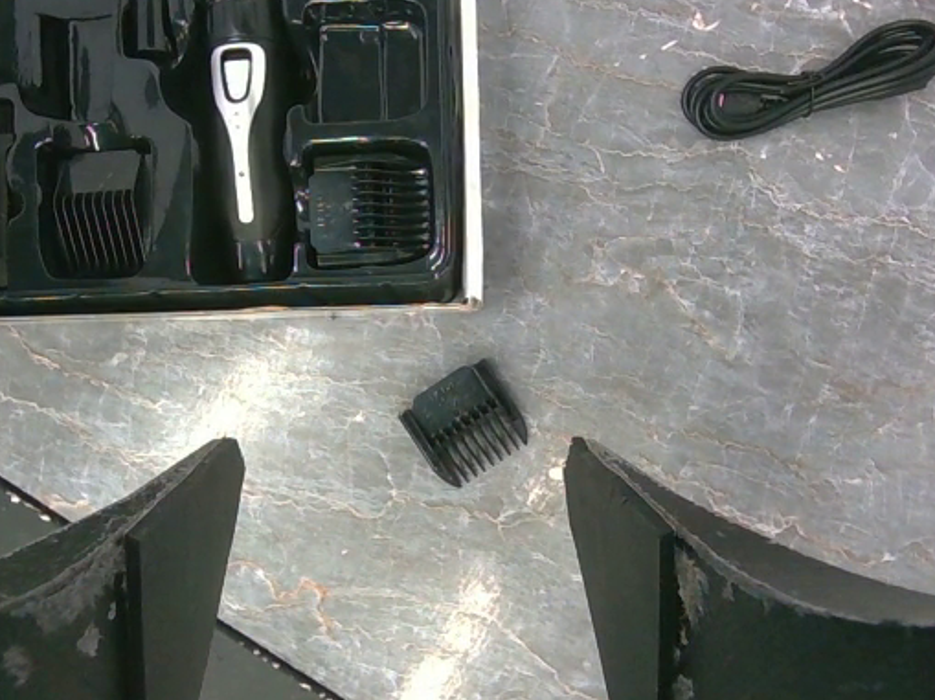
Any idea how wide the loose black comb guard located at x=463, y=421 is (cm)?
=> 5.0 cm.
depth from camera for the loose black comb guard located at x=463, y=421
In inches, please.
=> 13.4 in.
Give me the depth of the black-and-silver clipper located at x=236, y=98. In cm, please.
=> 30.7 cm.
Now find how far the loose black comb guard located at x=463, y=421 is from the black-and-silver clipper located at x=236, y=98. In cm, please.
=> 17.6 cm.
